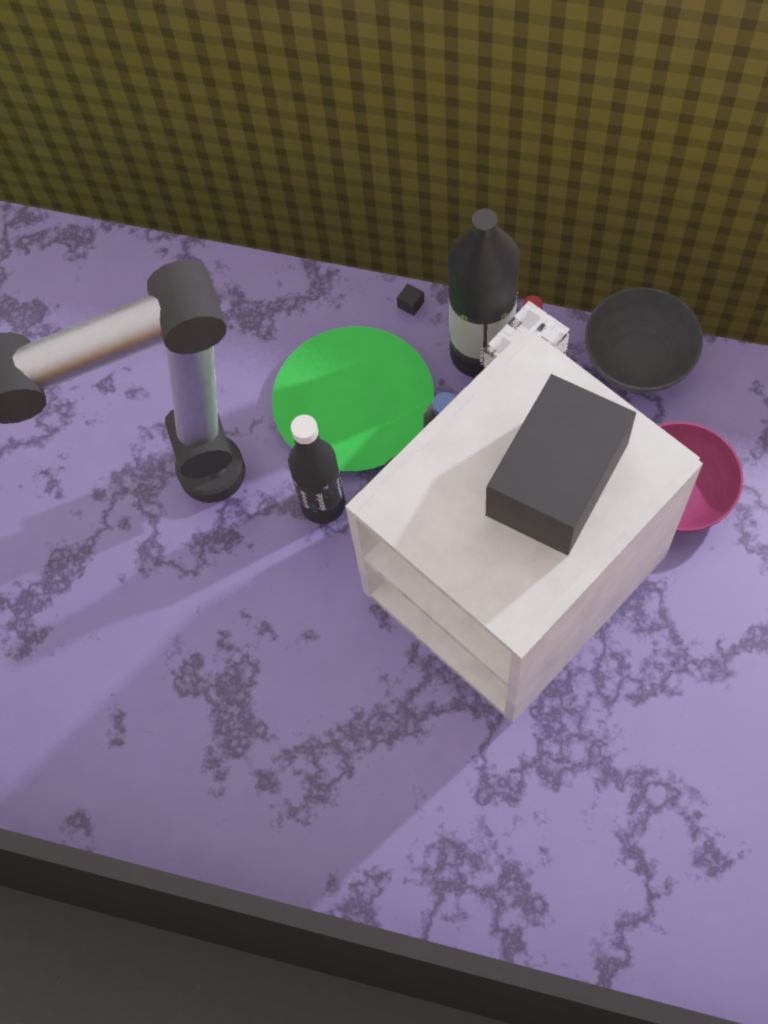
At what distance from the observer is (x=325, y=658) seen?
5.520 feet

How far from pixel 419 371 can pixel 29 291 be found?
0.58 metres

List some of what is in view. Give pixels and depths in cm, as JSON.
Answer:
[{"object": "bottle", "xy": [315, 473], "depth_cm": 161.6}, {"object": "bowl", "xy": [643, 340], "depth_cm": 182.8}]

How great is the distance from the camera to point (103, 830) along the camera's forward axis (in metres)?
1.61

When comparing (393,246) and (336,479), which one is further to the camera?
(393,246)

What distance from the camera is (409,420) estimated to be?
1793 millimetres

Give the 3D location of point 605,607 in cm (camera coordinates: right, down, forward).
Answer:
(26.7, 11.5, 159.6)

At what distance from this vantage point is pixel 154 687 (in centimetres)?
168.0

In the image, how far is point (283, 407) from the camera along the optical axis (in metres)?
1.81

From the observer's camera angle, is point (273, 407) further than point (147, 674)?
Yes

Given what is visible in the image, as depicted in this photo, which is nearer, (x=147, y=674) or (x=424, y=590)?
(x=424, y=590)

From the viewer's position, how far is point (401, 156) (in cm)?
210.6

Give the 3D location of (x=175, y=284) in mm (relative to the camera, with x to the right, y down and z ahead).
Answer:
(-220, -240, 1397)

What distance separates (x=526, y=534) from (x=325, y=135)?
0.96 meters

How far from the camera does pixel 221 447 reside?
1663 millimetres

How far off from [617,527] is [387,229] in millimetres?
1046

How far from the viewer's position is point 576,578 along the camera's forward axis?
1.40 m

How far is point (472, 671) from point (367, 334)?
50.3 centimetres
